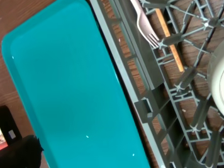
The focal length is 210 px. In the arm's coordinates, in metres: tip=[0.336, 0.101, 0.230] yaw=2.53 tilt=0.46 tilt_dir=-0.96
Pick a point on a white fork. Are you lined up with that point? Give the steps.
White fork: at (134, 6)
Spot straight below the gripper: (205, 57)
Error right in the picture ~ -0.099 m
Error up in the picture ~ 0.070 m
Picture right, in the arm's axes = (cos(yaw), sin(yaw)) = (cos(2.53), sin(2.53)) = (-0.819, 0.574)
Picture up, in the arm's axes = (-sin(yaw), cos(yaw)) = (-0.574, -0.819)
Move = error right * picture right + error up * picture up = -0.099 * (-0.819, 0.574) + 0.070 * (-0.574, -0.819) = (0.041, -0.114) m
Target = tip + move = (0.336, 0.101) + (0.041, -0.114) = (0.377, -0.013) m
Distance to move = sqrt(0.041**2 + (-0.114)**2) = 0.121 m
Lined up (within 0.02 m)? 0.121 >= 0.02, so no
